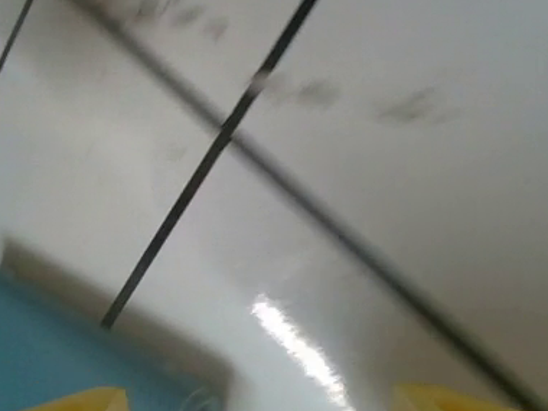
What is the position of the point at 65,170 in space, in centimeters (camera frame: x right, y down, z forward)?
(-6.5, -1.1, 17.6)

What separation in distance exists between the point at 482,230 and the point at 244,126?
0.06m

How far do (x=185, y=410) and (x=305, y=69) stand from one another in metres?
0.08

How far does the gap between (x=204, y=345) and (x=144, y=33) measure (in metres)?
0.09

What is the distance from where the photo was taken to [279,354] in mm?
132

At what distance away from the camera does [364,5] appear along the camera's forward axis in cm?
12.5

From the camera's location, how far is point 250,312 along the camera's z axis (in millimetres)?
137

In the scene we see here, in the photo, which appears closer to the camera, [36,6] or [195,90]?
[195,90]

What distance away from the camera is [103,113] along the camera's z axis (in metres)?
0.17

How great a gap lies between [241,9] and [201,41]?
0.046 ft

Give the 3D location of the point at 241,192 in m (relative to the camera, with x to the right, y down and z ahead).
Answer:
(-0.008, -0.003, 0.140)

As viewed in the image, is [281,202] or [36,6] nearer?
[281,202]

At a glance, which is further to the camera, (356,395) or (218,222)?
(218,222)

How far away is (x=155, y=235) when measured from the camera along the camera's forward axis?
0.506 feet

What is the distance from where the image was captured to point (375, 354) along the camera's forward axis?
12.0 centimetres

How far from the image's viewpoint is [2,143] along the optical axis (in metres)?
0.20

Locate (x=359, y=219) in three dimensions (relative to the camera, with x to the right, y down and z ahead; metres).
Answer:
(0.018, 0.003, 0.123)

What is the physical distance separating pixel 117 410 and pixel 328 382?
5.3 centimetres

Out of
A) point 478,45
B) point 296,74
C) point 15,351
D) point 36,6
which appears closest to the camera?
point 478,45

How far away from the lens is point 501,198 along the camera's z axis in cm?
10.8

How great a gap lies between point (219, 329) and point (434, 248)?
0.187ft

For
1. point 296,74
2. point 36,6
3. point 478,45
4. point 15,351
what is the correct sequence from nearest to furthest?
1. point 478,45
2. point 296,74
3. point 15,351
4. point 36,6

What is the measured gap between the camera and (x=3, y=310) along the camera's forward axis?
16.7cm
